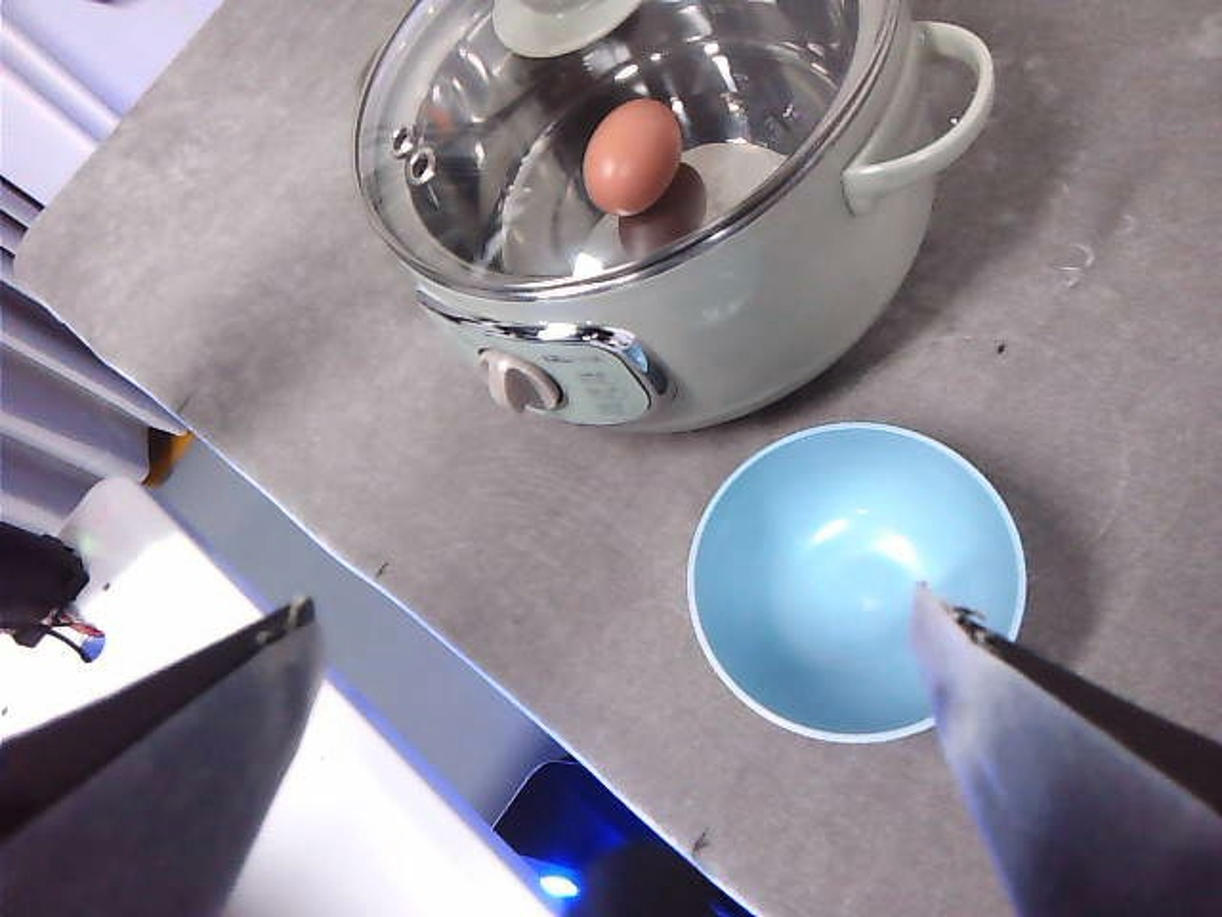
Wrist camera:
<question>Which way does the handle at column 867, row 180 travel if it's shoved inward, toward the photo's middle, left or right?</question>
<answer>left</answer>
<question>Does nudging the lid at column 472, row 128 on its left side, as the camera sees it, move it closer or farther, relative to the handle?</question>
<answer>closer</answer>
